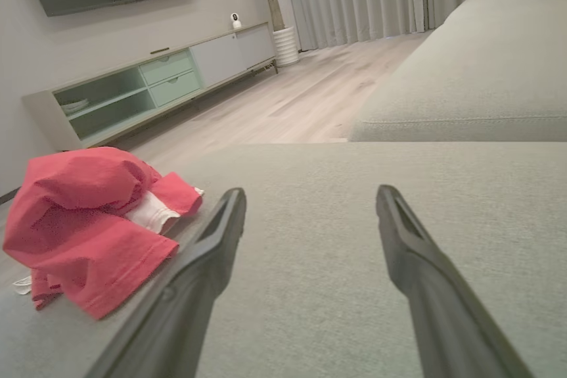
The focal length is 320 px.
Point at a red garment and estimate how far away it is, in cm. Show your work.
Position in the image: (91, 254)
Edge pixels: (64, 293), (128, 153)
Size in the image = √((128 − 64)² + (293 − 153)²) = 154 px
True size ≈ 14.3 cm
Depth = focal length × true size ÷ size in the image = 320 × 14.3 ÷ 154 = 29.7 cm
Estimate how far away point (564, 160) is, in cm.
29.9
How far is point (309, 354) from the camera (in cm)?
19.3
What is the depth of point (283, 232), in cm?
30.0
